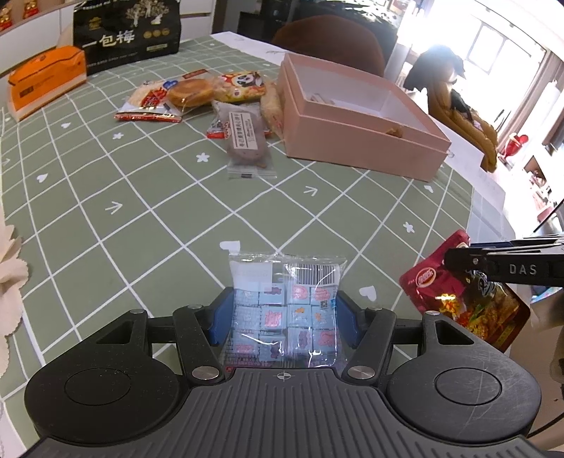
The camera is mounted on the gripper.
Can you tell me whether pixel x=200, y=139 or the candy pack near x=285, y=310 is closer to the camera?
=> The candy pack near x=285, y=310 is nearer.
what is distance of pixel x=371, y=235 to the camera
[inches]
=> About 9.0 inches.
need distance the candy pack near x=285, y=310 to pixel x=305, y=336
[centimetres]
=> Best guess: 1.8 centimetres.
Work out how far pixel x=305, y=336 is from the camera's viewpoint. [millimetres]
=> I'd say 134 millimetres.
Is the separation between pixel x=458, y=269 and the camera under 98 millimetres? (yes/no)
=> no
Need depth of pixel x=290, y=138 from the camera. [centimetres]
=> Depth: 26.2 centimetres.
